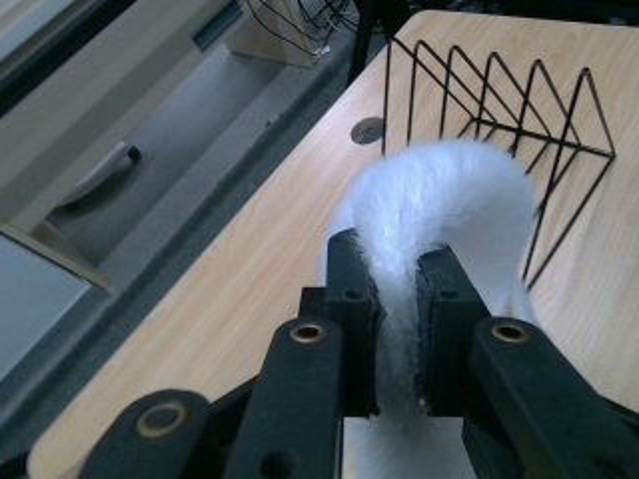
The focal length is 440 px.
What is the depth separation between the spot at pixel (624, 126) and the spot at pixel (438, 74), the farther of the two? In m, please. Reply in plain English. 0.151 m more distance.
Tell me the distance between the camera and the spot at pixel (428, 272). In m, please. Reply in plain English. The depth is 0.089 m.
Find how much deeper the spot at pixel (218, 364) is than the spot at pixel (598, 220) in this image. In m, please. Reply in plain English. 0.075 m farther.
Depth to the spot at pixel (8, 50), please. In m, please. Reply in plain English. 1.082 m, roughly.
